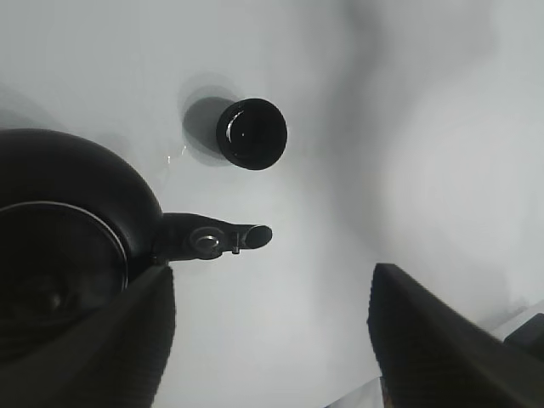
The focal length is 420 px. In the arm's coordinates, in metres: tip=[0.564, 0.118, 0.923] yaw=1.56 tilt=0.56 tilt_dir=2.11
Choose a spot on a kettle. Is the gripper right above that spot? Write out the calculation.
Kettle: at (86, 227)
Spot straight below the gripper: (190, 246)
Offset right in the picture ≈ -0.038 m
Offset up in the picture ≈ 0.008 m
Picture right, in the arm's axes = (cos(yaw), sin(yaw)) = (cos(1.56), sin(1.56)) = (0.011, 1.000)
Picture up, in the arm's axes = (-sin(yaw), cos(yaw)) = (-1.000, 0.011)
Move = offset right × picture right + offset up × picture up = -0.038 × (0.011, 1.000) + 0.008 × (-1.000, 0.011) = (-0.008, -0.038) m
Target = tip + move = (0.564, 0.118) + (-0.008, -0.038) = (0.556, 0.080) m
Length of the move = √((-0.008)² + (-0.038)²) = 0.039 m
Lined up (within 0.02 m)? 0.039 ≥ 0.02, so no
